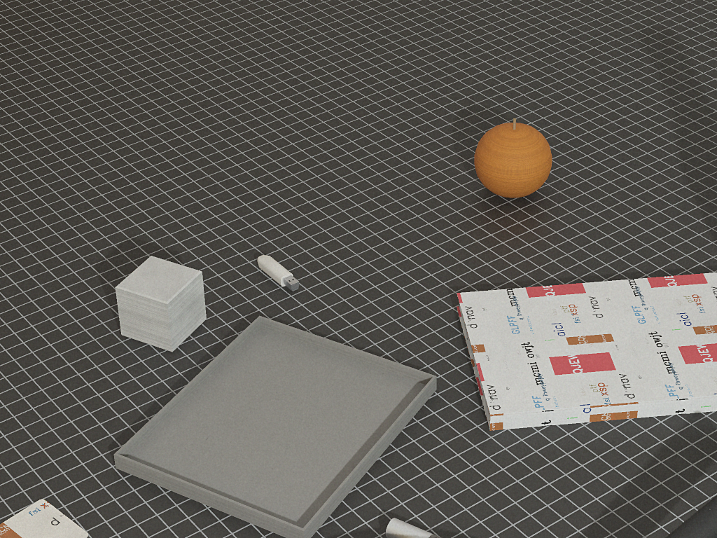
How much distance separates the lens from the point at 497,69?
1.646 metres

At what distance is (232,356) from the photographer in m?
1.253

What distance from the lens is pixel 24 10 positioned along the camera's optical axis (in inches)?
70.19

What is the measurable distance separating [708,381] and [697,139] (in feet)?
1.279

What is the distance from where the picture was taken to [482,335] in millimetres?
1250

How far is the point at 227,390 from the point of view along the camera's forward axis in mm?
1218

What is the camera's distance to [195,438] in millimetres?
1173

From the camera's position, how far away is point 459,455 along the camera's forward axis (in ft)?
3.795

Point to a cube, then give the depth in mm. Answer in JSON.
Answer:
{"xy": [161, 303], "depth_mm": 1238}

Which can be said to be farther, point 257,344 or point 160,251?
point 160,251

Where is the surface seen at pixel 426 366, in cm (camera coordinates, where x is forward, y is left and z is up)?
(124.3, -5.3, -7.6)

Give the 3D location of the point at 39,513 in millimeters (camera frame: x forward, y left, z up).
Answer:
(1114, 222, -171)

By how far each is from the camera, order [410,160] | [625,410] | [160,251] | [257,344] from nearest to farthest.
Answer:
[625,410]
[257,344]
[160,251]
[410,160]

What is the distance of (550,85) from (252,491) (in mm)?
656

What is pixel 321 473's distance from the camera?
3.737ft

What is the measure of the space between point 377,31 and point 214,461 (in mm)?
706

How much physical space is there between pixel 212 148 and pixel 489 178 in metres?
0.281

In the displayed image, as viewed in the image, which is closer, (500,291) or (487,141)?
(500,291)
